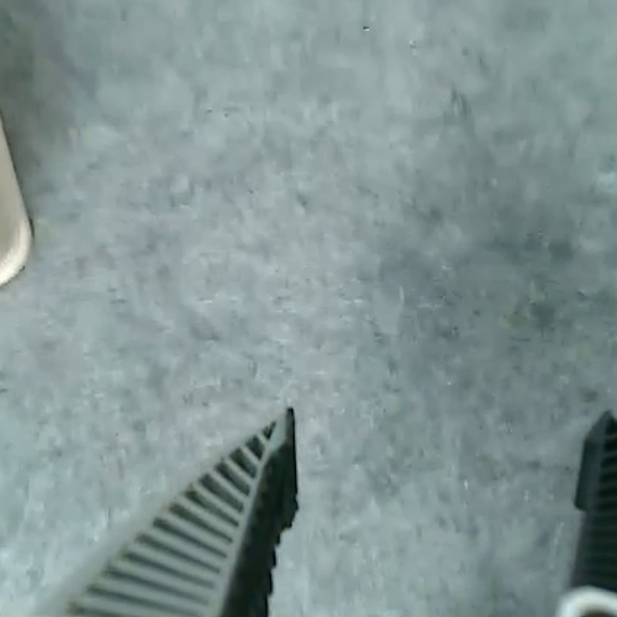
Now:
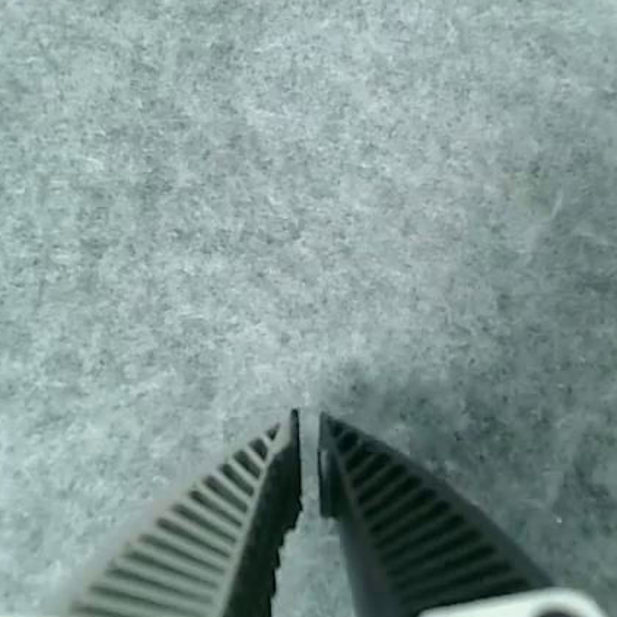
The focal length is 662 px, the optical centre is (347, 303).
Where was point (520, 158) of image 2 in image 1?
[375, 269]
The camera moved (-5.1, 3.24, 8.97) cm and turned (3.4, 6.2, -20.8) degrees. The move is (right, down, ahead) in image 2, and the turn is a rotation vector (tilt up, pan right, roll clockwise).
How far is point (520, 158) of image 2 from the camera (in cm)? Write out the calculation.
In image 1: (375, 269)
Lens distortion: small
Corrected for the turn = (375, 269) rotated by (-3.4, -6.2, 20.8) degrees = (308, 307)
Disparity in x = 308 - 520 = -212 px
Pixels from centre = 308 - 347 = -39 px
Depth = (focal length * move right - pixels from centre * move ahead) / disparity = (662 * (-5.1) - (-39) * 8.97) / (-212) = (-3376.2 - (-349.83)) / (-212) = -3026.37 / (-212) = 14.3 cm
